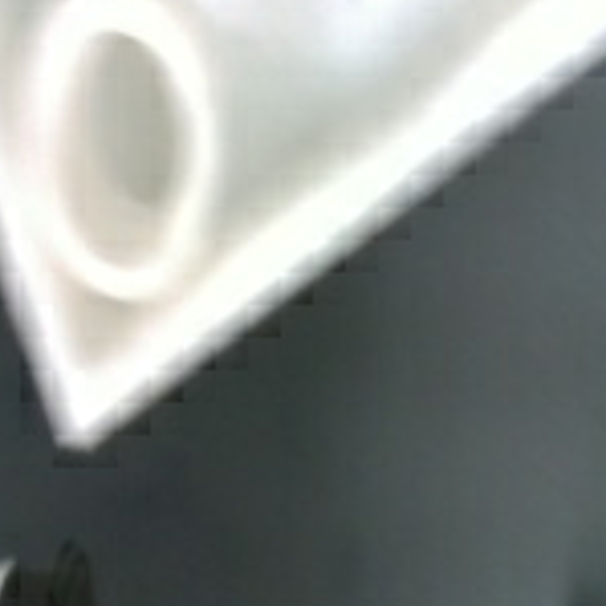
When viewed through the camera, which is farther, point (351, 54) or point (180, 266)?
point (351, 54)

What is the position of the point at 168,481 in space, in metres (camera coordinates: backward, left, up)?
(-0.162, 0.033, -0.025)

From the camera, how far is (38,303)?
0.117m

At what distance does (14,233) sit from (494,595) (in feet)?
0.415

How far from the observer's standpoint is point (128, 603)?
0.167 metres

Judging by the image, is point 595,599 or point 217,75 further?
point 595,599

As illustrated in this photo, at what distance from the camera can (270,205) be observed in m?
0.151

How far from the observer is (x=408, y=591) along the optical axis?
16.9 cm

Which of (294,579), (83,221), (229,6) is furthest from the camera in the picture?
(294,579)

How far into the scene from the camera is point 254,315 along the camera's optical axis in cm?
15.6

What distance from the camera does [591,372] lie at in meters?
0.162

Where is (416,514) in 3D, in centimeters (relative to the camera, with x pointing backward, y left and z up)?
(-16.6, -2.9, -3.1)

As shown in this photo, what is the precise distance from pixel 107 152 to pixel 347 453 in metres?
0.071

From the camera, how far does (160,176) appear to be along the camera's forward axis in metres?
0.142

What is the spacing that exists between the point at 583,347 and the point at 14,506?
0.469ft

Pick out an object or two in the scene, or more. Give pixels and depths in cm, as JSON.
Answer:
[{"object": "tabletop", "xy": [429, 388], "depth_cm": 16.1}]

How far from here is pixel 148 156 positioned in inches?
5.56

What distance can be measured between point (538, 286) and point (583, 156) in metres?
0.020
